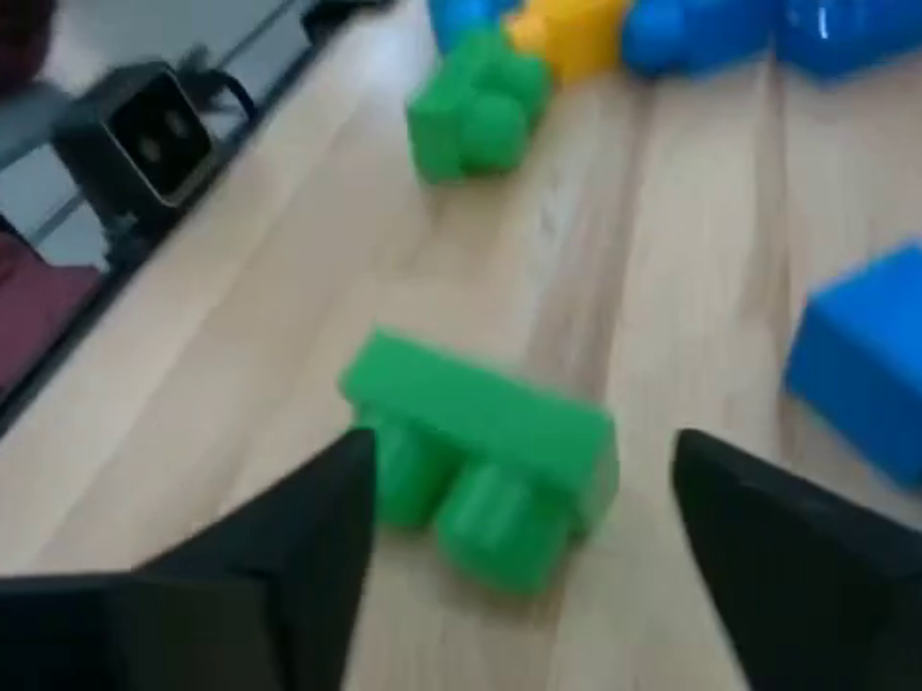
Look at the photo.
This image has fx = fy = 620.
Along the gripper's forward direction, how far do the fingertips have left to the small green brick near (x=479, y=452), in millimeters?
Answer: Roughly 22 millimeters ahead of the tips.
